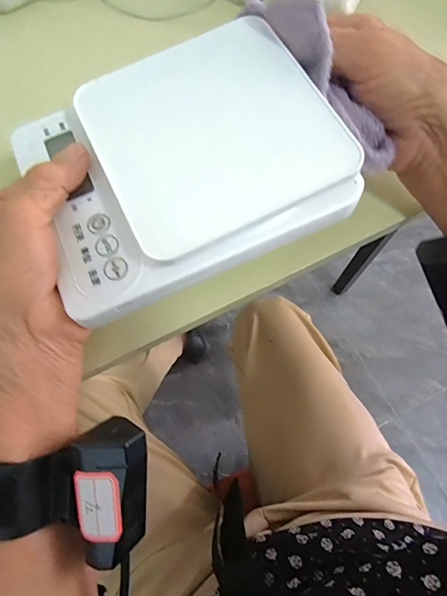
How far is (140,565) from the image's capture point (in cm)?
39.1

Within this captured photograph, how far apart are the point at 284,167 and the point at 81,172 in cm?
11.3

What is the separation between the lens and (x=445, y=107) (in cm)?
22.5

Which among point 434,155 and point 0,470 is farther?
point 434,155

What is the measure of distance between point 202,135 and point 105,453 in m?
0.175

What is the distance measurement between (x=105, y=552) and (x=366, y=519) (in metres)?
0.270

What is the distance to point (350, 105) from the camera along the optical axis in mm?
229

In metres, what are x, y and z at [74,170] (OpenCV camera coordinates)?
(-0.083, -0.071, 0.223)

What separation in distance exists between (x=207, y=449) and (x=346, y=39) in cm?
86.9

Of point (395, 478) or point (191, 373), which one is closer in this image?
point (395, 478)

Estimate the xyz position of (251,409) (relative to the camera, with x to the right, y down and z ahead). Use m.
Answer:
(0.037, 0.148, 0.532)

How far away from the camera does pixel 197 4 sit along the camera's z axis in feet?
1.213

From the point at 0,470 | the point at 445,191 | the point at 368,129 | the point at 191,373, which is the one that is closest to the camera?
the point at 0,470

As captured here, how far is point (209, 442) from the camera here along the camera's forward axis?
93.7cm

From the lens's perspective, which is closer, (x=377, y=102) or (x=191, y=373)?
(x=377, y=102)

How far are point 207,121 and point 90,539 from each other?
0.754 feet

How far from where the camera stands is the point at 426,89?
222mm

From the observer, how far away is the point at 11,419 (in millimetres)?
197

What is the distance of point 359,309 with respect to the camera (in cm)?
103.9

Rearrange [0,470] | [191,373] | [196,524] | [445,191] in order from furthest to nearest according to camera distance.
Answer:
[191,373] > [196,524] > [445,191] > [0,470]

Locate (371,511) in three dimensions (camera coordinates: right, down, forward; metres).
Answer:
(0.144, 0.208, 0.391)

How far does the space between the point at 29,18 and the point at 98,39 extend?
0.206 ft

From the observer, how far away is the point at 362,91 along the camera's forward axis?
23.0 centimetres
